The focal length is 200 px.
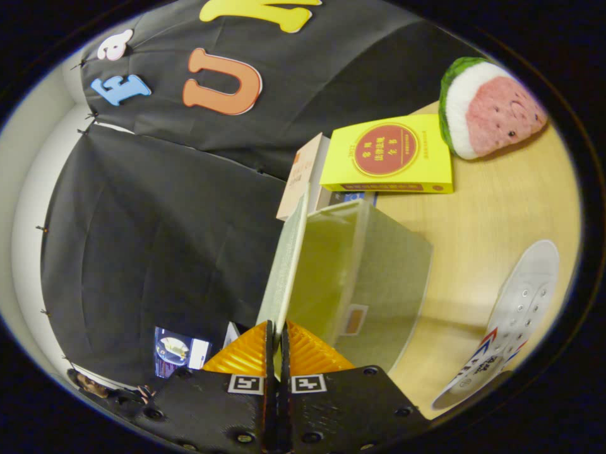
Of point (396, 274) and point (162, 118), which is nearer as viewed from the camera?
point (396, 274)

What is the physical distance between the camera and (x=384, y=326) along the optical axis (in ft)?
0.673

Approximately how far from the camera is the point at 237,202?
891mm

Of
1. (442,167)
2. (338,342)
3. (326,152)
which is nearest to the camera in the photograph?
(338,342)

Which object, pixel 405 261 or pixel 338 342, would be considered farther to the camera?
pixel 405 261

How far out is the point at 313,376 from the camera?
0.060 metres

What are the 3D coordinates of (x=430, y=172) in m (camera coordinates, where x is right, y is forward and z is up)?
(0.215, 0.277, 0.104)

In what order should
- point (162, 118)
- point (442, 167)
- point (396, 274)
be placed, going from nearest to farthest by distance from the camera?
point (396, 274) < point (442, 167) < point (162, 118)

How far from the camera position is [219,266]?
2.827ft

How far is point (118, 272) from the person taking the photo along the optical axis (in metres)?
0.631

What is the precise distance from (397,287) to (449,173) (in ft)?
0.731

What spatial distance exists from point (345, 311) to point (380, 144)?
14.21 inches

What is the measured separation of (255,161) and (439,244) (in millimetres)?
820

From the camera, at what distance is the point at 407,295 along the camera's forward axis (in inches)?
9.02

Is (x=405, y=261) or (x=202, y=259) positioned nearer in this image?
(x=405, y=261)

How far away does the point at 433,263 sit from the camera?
0.274 metres

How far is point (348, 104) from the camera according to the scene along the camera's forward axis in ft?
1.532

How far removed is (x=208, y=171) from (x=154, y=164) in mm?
284

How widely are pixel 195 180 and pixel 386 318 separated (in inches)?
36.29

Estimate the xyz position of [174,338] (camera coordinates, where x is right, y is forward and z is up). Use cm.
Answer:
(-53.9, 61.3, -55.5)

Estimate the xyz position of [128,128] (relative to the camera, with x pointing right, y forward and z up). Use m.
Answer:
(-0.910, 0.641, 0.635)

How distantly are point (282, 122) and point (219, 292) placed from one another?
2.869ft

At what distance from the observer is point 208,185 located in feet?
2.745
